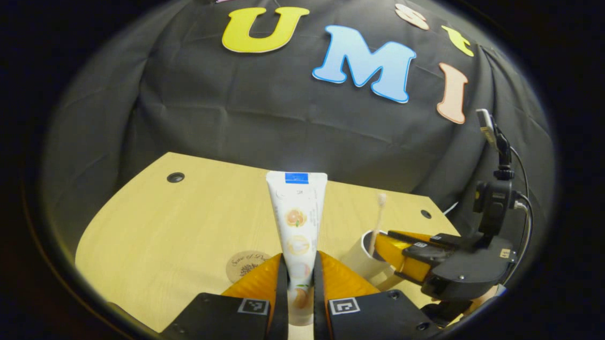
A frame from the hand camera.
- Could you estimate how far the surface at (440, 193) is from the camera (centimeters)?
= 84.0
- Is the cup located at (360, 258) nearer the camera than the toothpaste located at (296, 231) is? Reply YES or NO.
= NO
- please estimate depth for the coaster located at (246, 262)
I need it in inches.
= 11.2
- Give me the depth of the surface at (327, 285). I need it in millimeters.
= 84
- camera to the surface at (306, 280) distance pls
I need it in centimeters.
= 10.1
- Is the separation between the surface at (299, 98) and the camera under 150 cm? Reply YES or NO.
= YES
